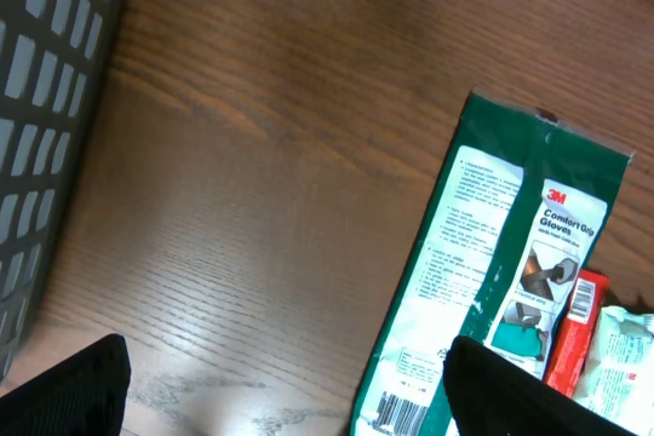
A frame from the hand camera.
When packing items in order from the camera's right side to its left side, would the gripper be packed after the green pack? Yes
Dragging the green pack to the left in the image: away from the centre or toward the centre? Toward the centre
